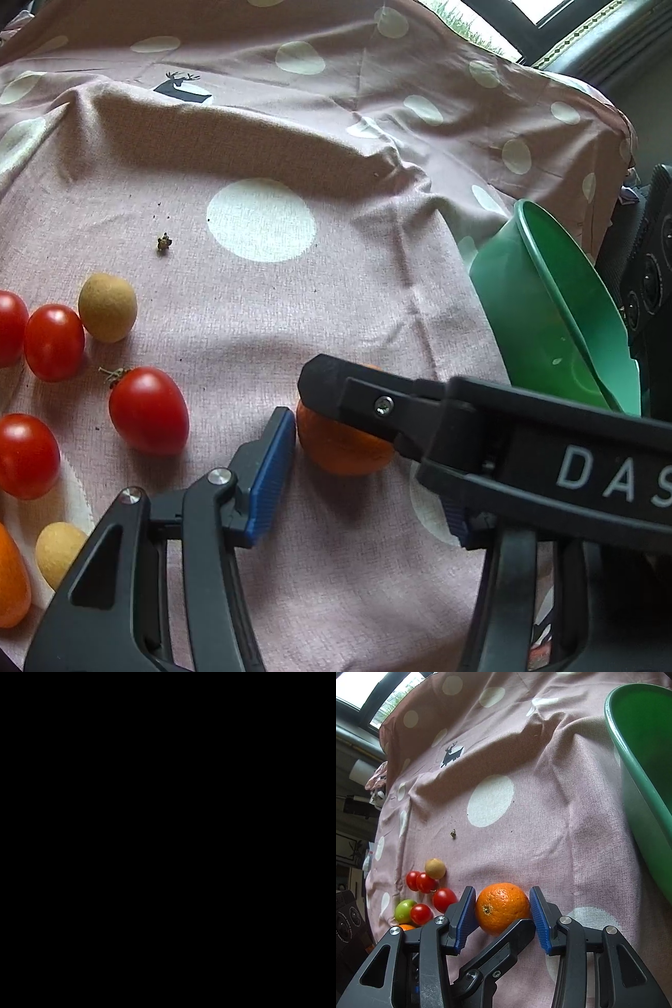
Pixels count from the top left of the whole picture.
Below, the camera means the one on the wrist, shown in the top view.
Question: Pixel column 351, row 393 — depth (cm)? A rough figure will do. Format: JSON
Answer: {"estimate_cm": 8}

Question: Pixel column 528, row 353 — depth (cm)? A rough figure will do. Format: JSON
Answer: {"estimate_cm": 15}

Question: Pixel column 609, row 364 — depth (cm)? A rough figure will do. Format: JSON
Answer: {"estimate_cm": 22}

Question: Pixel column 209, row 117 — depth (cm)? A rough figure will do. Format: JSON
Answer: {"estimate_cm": 15}

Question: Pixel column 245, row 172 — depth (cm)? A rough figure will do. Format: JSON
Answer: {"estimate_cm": 18}

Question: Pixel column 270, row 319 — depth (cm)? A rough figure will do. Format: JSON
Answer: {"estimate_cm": 14}

